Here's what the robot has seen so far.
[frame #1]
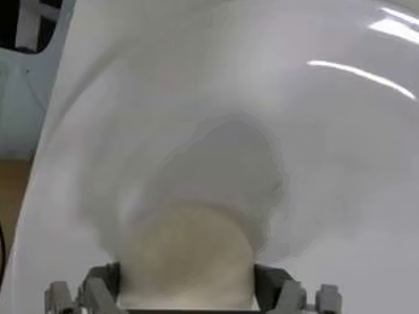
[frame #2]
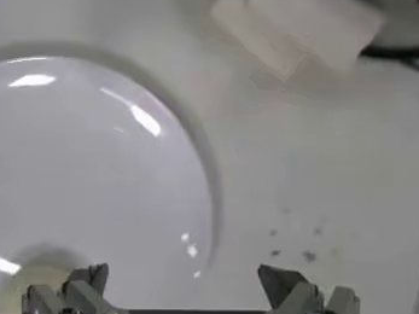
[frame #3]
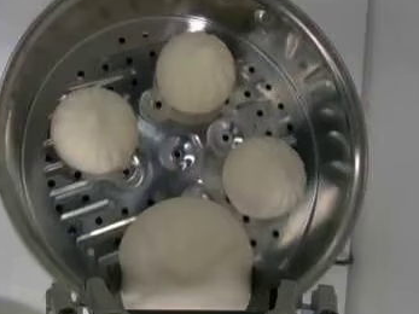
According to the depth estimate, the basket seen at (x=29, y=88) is 0.33 m from the camera.
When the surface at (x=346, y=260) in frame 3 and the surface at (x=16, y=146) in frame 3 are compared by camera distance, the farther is the surface at (x=346, y=260) in frame 3.
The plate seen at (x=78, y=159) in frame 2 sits 0.39 m from the camera.
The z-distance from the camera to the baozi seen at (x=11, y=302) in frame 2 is 0.33 m.
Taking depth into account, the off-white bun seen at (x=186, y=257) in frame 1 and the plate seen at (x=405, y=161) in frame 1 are 0.14 m apart.
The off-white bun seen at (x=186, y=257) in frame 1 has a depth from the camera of 0.22 m.
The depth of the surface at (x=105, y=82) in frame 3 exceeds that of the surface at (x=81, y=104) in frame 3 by 0.05 m.
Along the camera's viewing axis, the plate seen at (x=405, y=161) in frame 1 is 0.25 m out.
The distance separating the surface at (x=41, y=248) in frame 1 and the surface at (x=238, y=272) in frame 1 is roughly 0.11 m.
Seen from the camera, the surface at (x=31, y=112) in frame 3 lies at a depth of 0.34 m.
